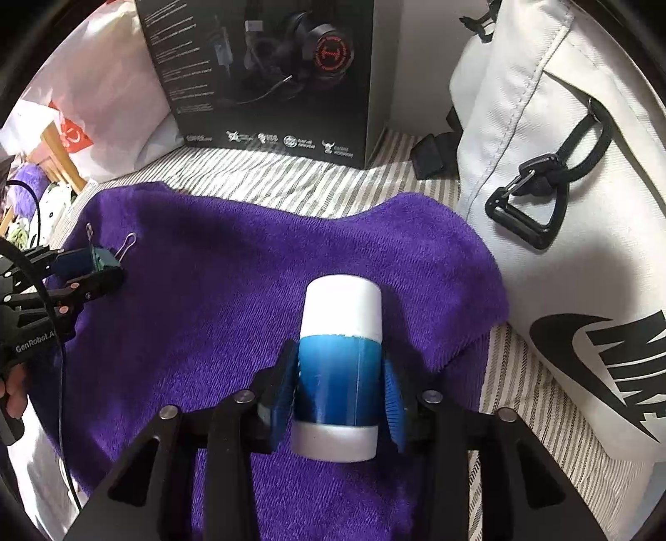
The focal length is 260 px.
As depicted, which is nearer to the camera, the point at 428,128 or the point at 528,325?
the point at 528,325

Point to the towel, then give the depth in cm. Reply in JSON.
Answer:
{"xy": [216, 291], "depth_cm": 14.2}

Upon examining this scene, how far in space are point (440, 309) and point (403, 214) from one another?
5.2 cm

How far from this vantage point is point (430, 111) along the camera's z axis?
0.648 ft

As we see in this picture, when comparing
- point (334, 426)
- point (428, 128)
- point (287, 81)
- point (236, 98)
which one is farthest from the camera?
point (428, 128)

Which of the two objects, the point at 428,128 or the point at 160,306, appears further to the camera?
the point at 428,128

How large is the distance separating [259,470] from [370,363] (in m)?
0.081

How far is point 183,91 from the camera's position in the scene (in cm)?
15.5

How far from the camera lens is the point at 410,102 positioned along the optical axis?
0.198m

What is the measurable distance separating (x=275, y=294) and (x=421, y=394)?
9.5 centimetres

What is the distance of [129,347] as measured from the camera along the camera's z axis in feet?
0.410

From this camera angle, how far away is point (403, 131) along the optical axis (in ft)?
0.752

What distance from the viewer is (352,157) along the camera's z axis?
188 millimetres

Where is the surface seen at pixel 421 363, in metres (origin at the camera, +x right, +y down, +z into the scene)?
(0.039, 0.037, 0.111)

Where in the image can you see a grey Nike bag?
(562,209)

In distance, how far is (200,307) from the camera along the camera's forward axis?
138 mm

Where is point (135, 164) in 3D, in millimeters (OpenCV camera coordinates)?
(-240, -140, 207)

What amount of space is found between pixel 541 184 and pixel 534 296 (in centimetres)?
5.3

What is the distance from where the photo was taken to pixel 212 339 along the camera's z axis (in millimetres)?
129
